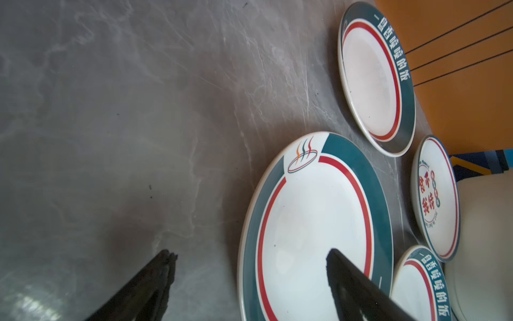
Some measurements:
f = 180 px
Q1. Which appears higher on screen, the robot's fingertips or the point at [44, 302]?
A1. In the photo, the robot's fingertips appear higher than the point at [44, 302].

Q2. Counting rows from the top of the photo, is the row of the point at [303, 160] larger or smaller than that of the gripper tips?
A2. The row number is smaller for the point at [303, 160].

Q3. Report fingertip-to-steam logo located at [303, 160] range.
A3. About 10.3 centimetres from the steam logo located at [303, 160].

